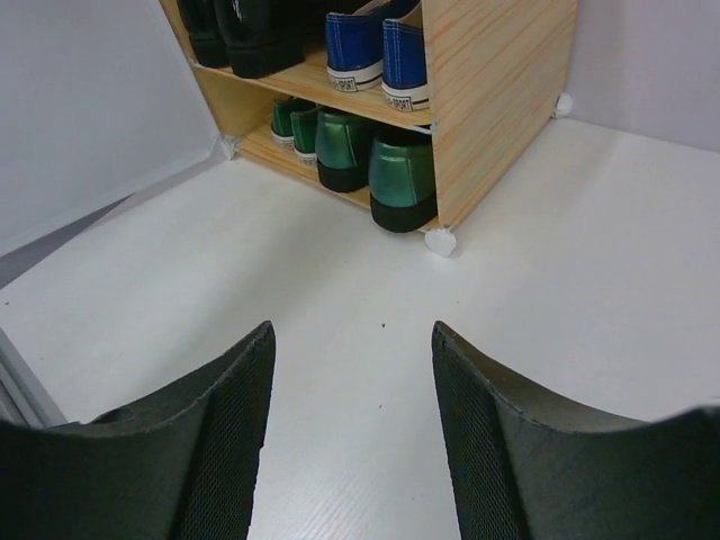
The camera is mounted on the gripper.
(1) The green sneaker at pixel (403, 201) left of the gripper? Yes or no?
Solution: no
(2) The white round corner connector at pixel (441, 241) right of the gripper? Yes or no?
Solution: yes
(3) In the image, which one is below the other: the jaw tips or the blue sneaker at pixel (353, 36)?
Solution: the jaw tips
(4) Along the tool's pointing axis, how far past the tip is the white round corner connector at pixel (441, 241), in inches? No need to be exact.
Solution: 10 inches
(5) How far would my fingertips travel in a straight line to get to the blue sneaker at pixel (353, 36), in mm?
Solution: 393 millimeters
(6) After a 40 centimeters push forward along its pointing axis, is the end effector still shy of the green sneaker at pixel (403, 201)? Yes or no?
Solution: no
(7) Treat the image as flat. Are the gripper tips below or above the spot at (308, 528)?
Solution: above
